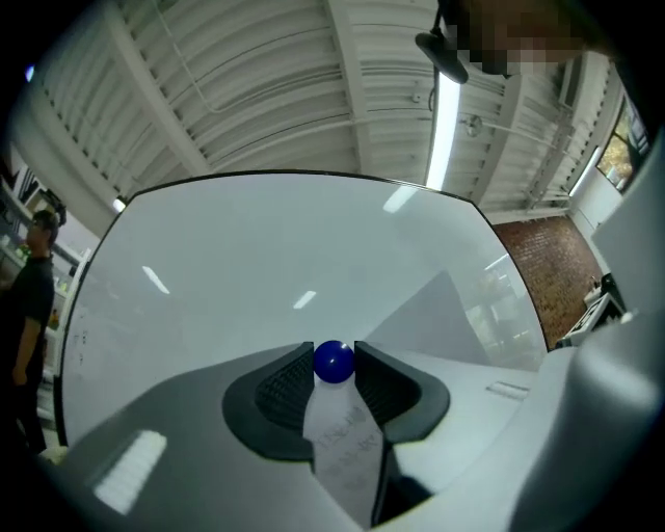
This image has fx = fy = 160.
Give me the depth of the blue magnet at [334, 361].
92 millimetres
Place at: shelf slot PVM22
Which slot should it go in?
PVM22
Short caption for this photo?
Gripper holding a blue ball at a whiteboard
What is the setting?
It is an indoor space with a whiteboard and a white beamed ceiling.
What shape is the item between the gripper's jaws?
Round
